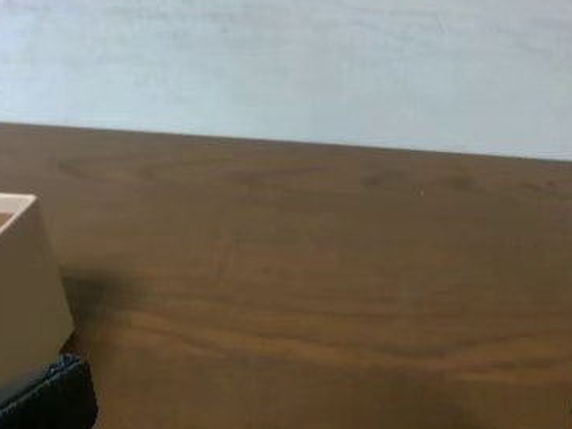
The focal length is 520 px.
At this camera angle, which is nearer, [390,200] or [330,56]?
[390,200]

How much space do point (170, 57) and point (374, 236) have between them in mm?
313

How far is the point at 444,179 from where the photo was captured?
52.9 cm

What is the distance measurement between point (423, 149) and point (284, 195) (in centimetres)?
18.5

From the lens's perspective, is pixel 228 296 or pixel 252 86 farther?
pixel 252 86

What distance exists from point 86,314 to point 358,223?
231mm

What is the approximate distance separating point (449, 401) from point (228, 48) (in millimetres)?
424

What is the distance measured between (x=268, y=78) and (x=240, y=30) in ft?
0.19

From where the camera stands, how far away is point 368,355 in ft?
1.06

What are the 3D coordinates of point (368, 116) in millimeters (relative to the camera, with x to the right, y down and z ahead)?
(93, -110, 570)

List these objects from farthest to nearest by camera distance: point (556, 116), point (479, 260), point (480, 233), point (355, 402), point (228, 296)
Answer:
1. point (556, 116)
2. point (480, 233)
3. point (479, 260)
4. point (228, 296)
5. point (355, 402)

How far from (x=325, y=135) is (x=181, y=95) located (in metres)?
0.17

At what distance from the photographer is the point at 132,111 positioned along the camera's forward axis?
62.4cm

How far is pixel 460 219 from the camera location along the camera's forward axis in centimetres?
46.1

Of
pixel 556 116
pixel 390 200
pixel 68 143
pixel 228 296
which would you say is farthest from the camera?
pixel 68 143

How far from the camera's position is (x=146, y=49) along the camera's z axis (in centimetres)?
57.9

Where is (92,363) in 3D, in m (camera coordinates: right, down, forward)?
(-0.117, 0.091, 0.324)

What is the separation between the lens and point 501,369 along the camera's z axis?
0.31 metres

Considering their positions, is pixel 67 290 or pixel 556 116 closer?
pixel 67 290

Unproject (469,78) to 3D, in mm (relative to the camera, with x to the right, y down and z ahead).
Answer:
(195, -144, 527)

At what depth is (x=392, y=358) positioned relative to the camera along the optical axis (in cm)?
32.0

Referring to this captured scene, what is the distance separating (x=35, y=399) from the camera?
0.09m

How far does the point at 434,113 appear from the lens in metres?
0.55
